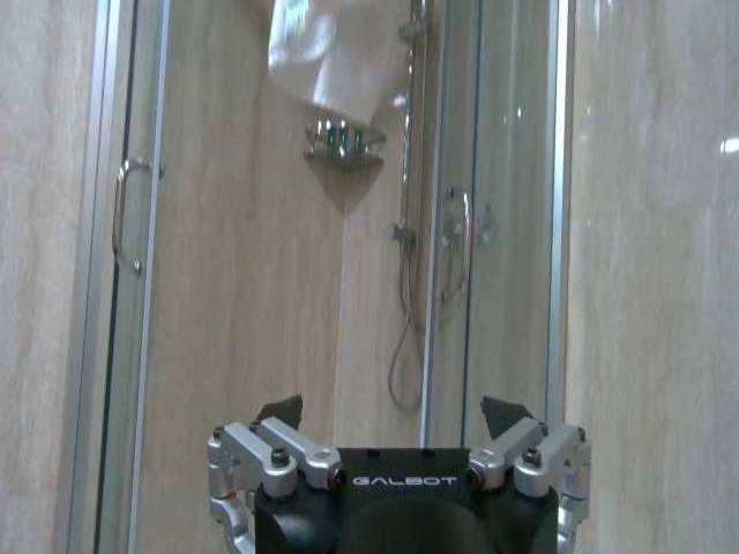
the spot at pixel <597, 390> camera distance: 829 mm
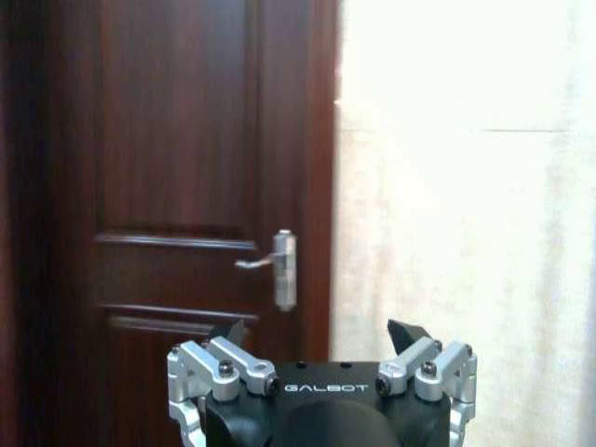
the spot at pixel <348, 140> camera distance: 603 mm
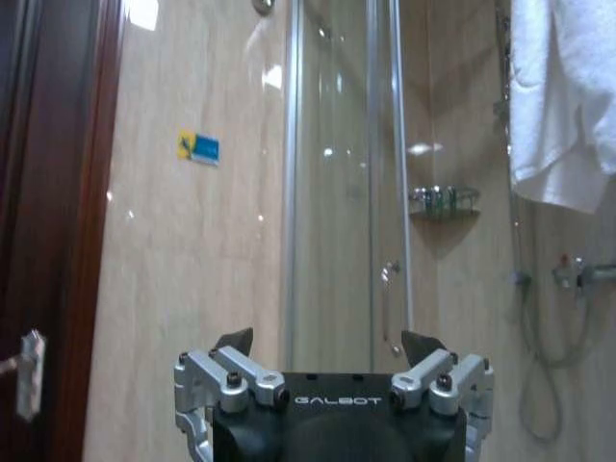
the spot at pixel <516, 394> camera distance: 1165 mm
